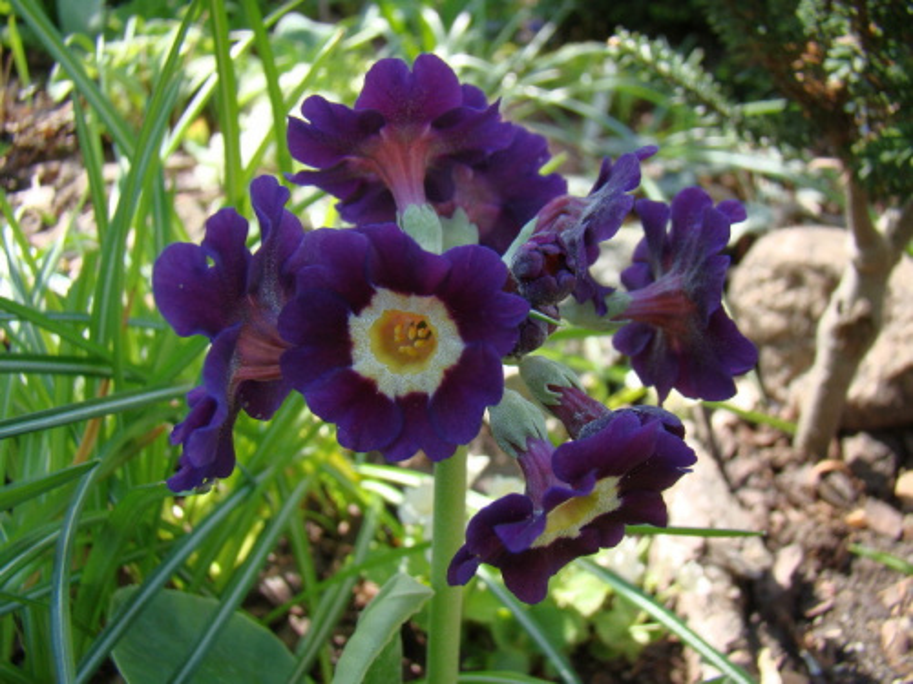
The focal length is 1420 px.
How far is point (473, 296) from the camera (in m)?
0.14
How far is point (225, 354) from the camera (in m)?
0.15
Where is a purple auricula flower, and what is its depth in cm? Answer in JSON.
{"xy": [229, 323], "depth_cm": 15.0}
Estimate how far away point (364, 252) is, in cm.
14.3
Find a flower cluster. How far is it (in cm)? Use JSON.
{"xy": [455, 312], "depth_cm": 14.6}
